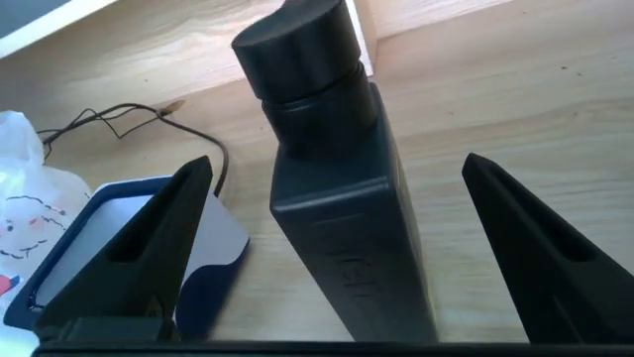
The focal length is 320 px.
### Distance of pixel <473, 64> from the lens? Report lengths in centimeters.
Roughly 27.9 cm.

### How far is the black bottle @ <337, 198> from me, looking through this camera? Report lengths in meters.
The camera is 0.074 m from the black bottle @ <337, 198>.

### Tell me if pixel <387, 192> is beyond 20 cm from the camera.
no

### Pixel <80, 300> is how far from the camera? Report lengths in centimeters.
I'd say 6.5 cm.

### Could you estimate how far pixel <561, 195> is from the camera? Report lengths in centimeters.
16.4 cm or so.

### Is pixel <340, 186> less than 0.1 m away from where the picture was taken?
yes

